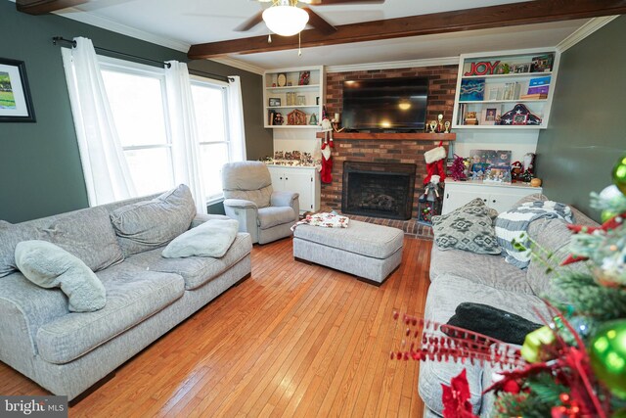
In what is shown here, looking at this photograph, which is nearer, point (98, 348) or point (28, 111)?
point (98, 348)

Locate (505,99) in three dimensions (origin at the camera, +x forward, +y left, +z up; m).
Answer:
(3.80, -2.47, 1.41)

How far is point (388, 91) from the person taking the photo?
4.23 m

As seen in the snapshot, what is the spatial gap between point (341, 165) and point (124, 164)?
3.15m

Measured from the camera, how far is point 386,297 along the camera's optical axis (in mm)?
2641

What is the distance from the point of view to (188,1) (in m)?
2.31

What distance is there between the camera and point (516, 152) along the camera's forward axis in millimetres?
4016

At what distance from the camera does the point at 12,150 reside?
223 centimetres

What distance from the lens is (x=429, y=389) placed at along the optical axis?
126 cm

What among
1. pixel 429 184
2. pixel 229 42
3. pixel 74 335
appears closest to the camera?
pixel 74 335

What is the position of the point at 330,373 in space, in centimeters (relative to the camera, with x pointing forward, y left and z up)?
(182, -11, -101)

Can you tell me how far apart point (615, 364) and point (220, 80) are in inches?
183

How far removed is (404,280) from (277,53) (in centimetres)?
319

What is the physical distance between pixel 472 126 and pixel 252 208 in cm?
307

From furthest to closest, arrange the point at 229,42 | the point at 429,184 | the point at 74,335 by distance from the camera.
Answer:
the point at 429,184 → the point at 229,42 → the point at 74,335

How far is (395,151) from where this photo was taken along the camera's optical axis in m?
4.55

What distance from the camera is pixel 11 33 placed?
2.17m

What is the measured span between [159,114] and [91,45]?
1017 mm

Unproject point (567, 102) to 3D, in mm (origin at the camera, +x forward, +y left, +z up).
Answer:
(2982, -2569, 1075)

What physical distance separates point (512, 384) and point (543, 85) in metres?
4.28

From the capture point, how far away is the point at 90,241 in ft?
7.13

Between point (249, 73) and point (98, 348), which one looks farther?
point (249, 73)
